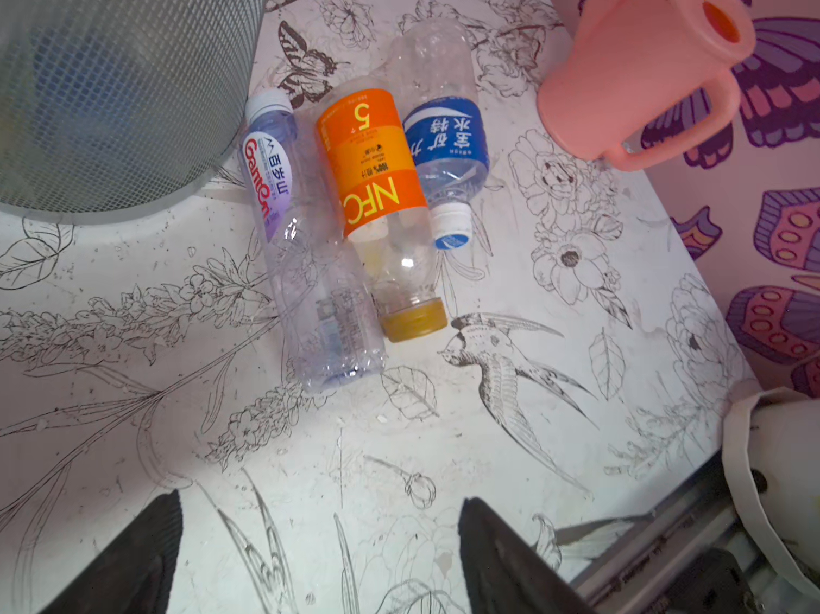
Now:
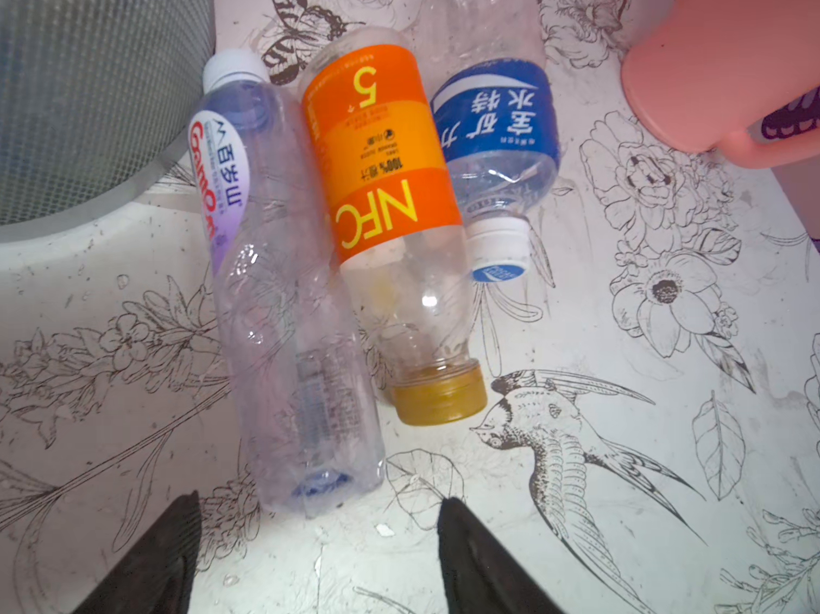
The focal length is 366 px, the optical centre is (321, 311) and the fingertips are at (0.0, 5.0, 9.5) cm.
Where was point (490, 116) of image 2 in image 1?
[442, 135]
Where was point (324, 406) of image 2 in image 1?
[337, 336]
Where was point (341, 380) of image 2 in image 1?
[349, 317]
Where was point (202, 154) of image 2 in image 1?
[256, 160]
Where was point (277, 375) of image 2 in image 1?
[304, 315]
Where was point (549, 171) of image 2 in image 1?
[482, 173]
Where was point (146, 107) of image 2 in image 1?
[211, 128]
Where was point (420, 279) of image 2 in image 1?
[400, 250]
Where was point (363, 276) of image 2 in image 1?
[362, 245]
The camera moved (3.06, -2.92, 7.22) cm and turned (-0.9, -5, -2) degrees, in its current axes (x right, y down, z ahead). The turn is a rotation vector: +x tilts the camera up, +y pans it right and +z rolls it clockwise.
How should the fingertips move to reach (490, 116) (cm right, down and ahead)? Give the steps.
Match in image 1: (442, 135)
Lens distortion: small, but non-square pixels can throw off triangulation
Depth ≈ 16.5 cm
Right of the camera ≈ 7.7 cm
Down from the camera ≈ -8.2 cm
From the fingertips = (right, down, depth) - fingertips = (7.7, -8.2, 16.5) - (0.0, 5.0, 9.5) = (7.7, -13.2, 7.0) cm
If I closed now, would that point be between the fingertips? no
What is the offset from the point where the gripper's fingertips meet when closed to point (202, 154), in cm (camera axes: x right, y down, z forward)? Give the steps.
Match in image 1: (256, 160)
Lens distortion: small
Without the rotation = (256, 160) rotated by (0.9, 5, 2) degrees = (294, 153)
Disparity in x = 294 - 202 = 92 px
Pixels from centre = 294 - 321 = -27 px
Depth = (focal length * move right - pixels from centre * move ahead) / disparity = (366 * 3.06 - (-27) * 7.22) / 92 = (1119.96 - (-194.94)) / 92 = 1314.9 / 92 = 14.3 cm
Right of the camera ≈ -4.7 cm
Down from the camera ≈ -5.7 cm
From the fingertips = (right, down, depth) - fingertips = (-4.7, -5.7, 14.3) - (0.0, 5.0, 9.5) = (-4.7, -10.7, 4.8) cm
If I closed now, would that point be between the fingertips? no
